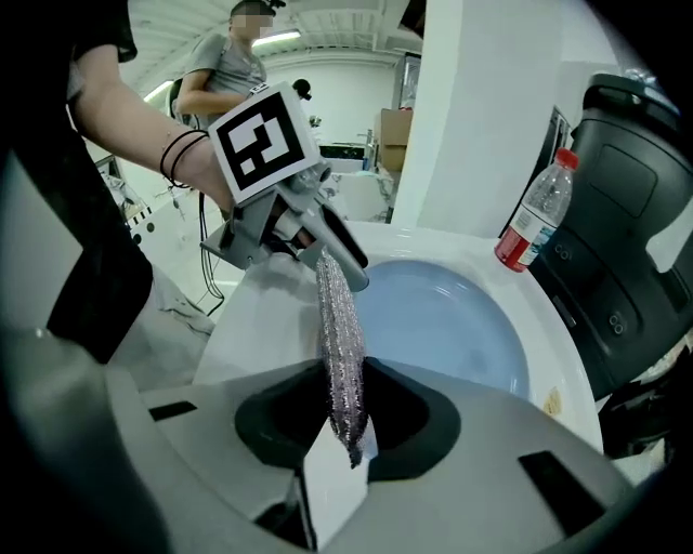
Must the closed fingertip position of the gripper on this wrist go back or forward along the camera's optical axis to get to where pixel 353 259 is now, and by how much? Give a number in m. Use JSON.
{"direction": "forward", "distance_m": 0.050}

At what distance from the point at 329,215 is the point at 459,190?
0.275 m

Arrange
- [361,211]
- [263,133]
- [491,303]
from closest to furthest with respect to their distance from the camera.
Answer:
1. [263,133]
2. [491,303]
3. [361,211]

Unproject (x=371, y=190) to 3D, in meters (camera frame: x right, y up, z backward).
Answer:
(0.085, 0.319, -0.560)

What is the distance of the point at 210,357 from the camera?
12.4 centimetres

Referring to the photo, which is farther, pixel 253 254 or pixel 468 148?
pixel 468 148

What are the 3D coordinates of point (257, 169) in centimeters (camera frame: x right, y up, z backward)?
(-6.1, 7.2, -8.9)

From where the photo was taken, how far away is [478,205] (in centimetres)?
28.1

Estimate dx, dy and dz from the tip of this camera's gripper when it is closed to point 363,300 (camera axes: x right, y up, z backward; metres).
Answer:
(0.024, 0.026, -0.086)

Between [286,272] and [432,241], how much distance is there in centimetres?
25.1

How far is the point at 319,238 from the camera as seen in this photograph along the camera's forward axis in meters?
0.127

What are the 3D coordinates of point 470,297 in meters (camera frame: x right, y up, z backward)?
(0.179, -0.029, -0.208)

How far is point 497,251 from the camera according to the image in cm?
21.1

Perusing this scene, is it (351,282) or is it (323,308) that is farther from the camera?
(351,282)

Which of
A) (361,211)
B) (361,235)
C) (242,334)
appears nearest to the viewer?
(242,334)

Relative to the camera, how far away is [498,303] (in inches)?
7.82

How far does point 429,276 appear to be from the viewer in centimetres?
23.0

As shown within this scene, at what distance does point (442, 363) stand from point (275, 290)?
217 millimetres

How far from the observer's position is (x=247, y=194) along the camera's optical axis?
97 mm

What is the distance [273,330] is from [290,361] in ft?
0.126

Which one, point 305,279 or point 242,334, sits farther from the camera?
point 305,279

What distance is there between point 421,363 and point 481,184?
350 millimetres

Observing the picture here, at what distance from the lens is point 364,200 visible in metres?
0.589

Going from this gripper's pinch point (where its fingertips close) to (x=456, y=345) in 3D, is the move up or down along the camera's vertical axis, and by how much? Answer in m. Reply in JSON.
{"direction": "down", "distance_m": 0.032}

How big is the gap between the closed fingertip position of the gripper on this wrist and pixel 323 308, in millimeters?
33

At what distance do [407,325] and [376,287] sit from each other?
0.062m

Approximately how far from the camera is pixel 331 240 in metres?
0.134
